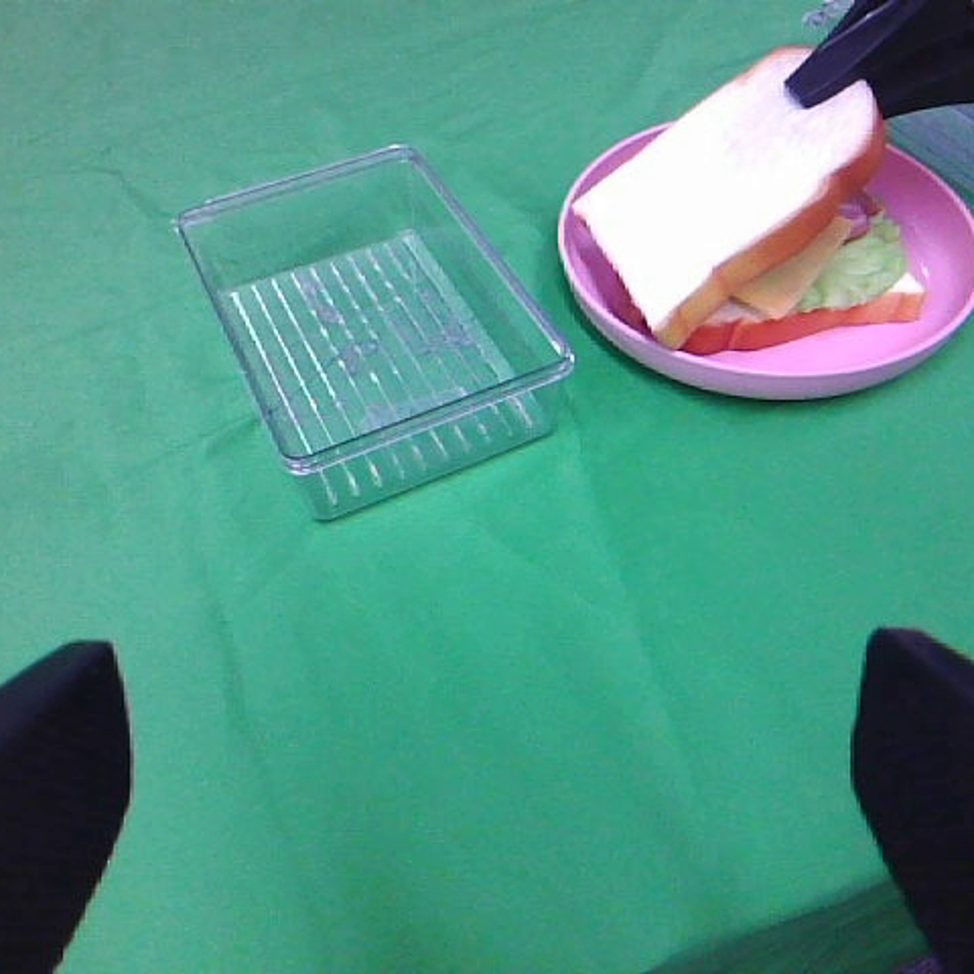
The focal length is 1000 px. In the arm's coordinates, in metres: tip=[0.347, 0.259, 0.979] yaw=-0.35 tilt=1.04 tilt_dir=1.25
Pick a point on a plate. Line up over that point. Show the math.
Plate: at (843, 360)
Going straight down, the gripper lands: below the image
Error right in the image ≈ 0.165 m
Error up in the image ≈ 0.285 m
Image right, in the arm's axes = (cos(yaw), sin(yaw)) = (cos(-0.35), sin(-0.35)) = (0.939, -0.343)
Image up, in the arm's axes = (-sin(yaw), cos(yaw)) = (0.343, 0.939)
Move = error right × image right + error up × image up = 0.165 × (0.939, -0.343) + 0.285 × (0.343, 0.939) = (0.253, 0.211) m
Target = tip + move = (0.347, 0.259) + (0.253, 0.211) = (0.600, 0.470) m
Distance to move = √(0.253² + 0.211²) = 0.329 m
Already lined up (within 0.02 m)? 0.329 ≥ 0.02, so no
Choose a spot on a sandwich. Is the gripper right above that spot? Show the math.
Sandwich: at (743, 238)
Going straight down, the gripper lands: below the image
Error right in the image ≈ 0.112 m
Error up in the image ≈ 0.311 m
Image right, in the arm's axes = (cos(yaw), sin(yaw)) = (cos(-0.35), sin(-0.35)) = (0.939, -0.343)
Image up, in the arm's axes = (-sin(yaw), cos(yaw)) = (0.343, 0.939)
Move = error right × image right + error up × image up = 0.112 × (0.939, -0.343) + 0.311 × (0.343, 0.939) = (0.212, 0.254) m
Target = tip + move = (0.347, 0.259) + (0.212, 0.254) = (0.559, 0.513) m
Distance to move = √(0.212² + 0.254²) = 0.331 m
Lined up (within 0.02 m)? 0.331 ≥ 0.02, so no
